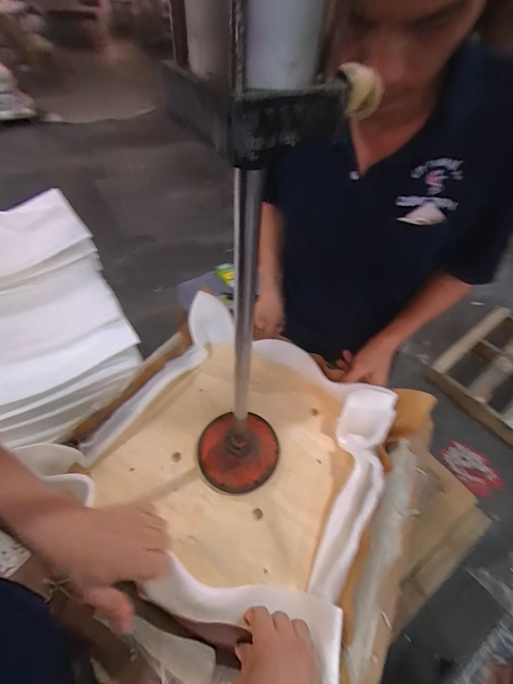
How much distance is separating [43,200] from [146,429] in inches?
58.74

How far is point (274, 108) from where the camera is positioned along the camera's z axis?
0.15m

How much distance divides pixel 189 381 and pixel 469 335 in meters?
2.11

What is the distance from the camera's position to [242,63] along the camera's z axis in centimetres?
13.8

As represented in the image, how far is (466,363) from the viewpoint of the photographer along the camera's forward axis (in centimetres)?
198.1

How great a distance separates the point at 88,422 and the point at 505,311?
2757 mm

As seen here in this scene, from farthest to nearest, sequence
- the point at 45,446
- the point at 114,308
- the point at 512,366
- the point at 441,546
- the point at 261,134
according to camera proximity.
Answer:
the point at 512,366
the point at 441,546
the point at 114,308
the point at 45,446
the point at 261,134

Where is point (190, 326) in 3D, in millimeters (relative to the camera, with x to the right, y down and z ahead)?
(-150, -35, 722)

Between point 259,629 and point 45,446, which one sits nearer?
point 259,629

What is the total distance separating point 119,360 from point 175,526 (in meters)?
0.78

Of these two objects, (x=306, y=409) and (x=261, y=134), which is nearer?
(x=261, y=134)

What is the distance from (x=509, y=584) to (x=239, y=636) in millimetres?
812

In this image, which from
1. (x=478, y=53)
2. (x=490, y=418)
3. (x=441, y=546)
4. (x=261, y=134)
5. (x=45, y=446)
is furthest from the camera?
(x=490, y=418)

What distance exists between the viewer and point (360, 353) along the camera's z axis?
2.031 ft

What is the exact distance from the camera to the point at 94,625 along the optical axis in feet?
1.47

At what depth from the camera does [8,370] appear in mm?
1069

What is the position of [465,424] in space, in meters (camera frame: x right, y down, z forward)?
(1.208, 0.475, 1.826)

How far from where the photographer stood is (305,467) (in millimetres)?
570

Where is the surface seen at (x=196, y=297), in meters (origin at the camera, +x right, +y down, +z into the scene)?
(-0.128, -0.096, 0.677)

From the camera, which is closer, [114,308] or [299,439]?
[299,439]

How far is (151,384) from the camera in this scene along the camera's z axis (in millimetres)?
647

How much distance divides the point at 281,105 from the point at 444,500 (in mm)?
1823

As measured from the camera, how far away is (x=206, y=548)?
48.1cm
